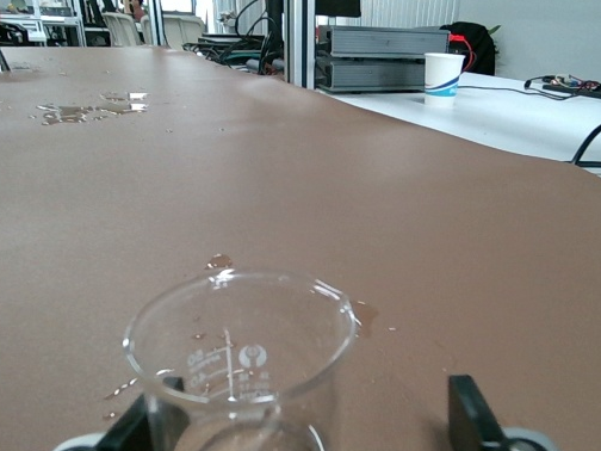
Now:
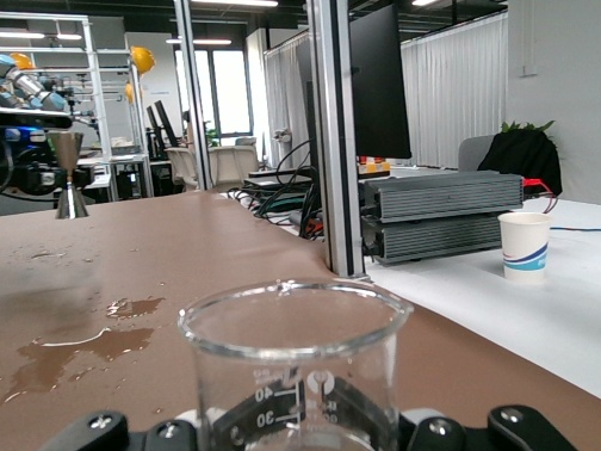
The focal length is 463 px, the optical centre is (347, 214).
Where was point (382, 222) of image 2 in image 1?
[331, 56]
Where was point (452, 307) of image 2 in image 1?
[381, 112]
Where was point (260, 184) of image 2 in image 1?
[215, 40]
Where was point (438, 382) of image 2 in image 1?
[365, 130]
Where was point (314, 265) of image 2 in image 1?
[273, 87]
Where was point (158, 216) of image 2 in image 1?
[117, 58]
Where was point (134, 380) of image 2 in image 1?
[144, 122]
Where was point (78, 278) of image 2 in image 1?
[62, 83]
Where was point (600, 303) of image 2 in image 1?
[488, 117]
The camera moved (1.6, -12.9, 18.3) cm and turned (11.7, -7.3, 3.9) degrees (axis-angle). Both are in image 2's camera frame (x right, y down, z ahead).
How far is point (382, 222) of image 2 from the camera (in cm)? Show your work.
Same point in image 1: (331, 56)
Lens distortion: small
Without the rotation = (331, 56) rotated by (-11.7, 7.3, -3.9) degrees = (383, 155)
Parallax in y = 155 - 222 = -67 px
Pixels from centre = 155 - 214 = -59 px
Depth = (focal length × move down - pixels from centre × move ahead) / parallax = (463 × (-12.9) - (-59) × 18.3) / (-67) = (-5972.7 - (-1079.7)) / (-67) = -4893 / (-67) = 73.0 cm
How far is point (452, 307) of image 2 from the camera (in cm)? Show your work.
Same point in image 1: (381, 112)
Lens distortion: small
Without the rotation = (381, 112) rotated by (-11.7, 7.3, -3.9) degrees = (436, 203)
Parallax in y = 203 - 307 = -104 px
Pixels from centre = 203 - 214 = -11 px
Depth = (focal length × move down - pixels from centre × move ahead) / parallax = (463 × (-12.9) - (-11) × 18.3) / (-104) = (-5972.7 - (-201.3)) / (-104) = -5771.4 / (-104) = 55.5 cm
